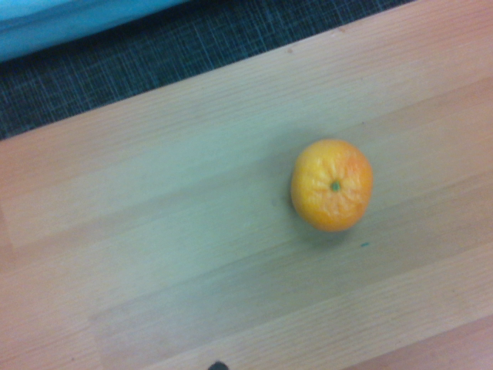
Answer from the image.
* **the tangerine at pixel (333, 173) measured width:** 0.05 m
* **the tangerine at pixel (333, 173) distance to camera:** 0.28 m
